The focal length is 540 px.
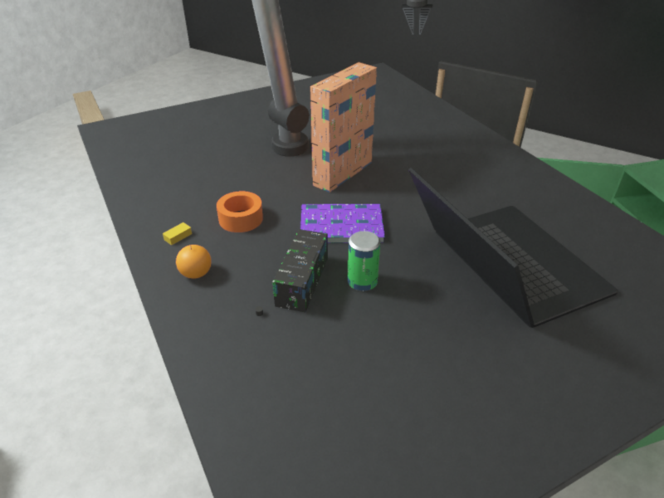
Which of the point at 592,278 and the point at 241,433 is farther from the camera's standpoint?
the point at 592,278

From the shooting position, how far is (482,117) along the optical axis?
237.6 cm

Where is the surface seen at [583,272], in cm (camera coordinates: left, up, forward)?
(-56.5, -5.3, 121.6)

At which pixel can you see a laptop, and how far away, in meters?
[529,246], 1.289 meters

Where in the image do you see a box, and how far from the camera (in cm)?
(342, 124), 140.1 cm

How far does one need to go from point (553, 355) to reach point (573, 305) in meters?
0.146

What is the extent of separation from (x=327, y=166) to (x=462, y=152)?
475mm

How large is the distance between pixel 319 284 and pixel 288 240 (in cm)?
17.5

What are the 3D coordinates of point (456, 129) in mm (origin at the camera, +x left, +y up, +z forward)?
(-407, 394, 1774)

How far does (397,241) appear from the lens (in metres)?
1.319

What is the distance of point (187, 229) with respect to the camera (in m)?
1.323

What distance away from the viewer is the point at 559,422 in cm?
93.7

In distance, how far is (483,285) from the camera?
47.23 inches

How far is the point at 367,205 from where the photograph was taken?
1.406 metres

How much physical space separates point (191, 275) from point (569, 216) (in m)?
0.961

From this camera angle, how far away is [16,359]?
2.154 m

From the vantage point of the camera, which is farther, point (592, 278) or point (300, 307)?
point (592, 278)

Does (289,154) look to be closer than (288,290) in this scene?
No

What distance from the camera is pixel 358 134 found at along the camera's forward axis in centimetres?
148.4
